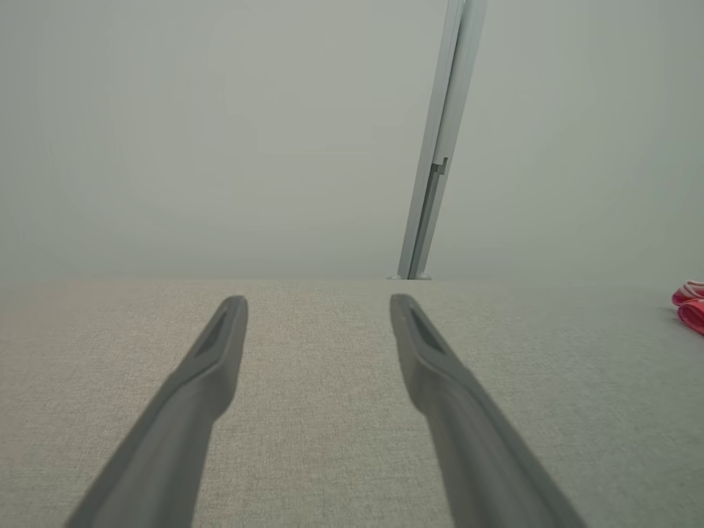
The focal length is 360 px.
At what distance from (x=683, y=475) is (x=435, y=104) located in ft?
1.960

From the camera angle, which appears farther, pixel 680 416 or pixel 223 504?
pixel 680 416

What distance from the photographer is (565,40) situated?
659 millimetres

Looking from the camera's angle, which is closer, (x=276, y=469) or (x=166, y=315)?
(x=276, y=469)

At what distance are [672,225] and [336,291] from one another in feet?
3.010

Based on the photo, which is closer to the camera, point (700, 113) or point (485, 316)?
point (485, 316)

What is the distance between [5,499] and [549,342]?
446 mm

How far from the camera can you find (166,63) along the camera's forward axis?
539mm

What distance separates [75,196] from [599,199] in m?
1.065

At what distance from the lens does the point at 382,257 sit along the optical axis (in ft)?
2.559

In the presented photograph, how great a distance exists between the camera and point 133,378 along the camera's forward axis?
27.1 centimetres

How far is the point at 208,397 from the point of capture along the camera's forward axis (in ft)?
0.242

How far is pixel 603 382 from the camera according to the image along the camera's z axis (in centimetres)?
33.5

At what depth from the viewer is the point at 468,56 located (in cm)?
62.9

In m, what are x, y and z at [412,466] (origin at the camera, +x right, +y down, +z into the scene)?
(0.038, 0.129, 0.234)

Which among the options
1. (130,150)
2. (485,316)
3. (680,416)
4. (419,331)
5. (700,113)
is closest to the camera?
(419,331)

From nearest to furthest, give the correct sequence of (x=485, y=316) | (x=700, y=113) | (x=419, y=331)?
1. (x=419, y=331)
2. (x=485, y=316)
3. (x=700, y=113)

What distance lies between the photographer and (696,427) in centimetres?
30.1

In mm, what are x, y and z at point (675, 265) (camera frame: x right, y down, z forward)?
(825, 5, 955)

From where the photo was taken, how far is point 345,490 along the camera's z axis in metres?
0.215

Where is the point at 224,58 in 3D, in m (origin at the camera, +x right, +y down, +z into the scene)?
(-0.204, -0.332, 0.555)

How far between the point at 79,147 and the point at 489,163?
0.752 m

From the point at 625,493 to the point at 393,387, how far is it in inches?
6.34
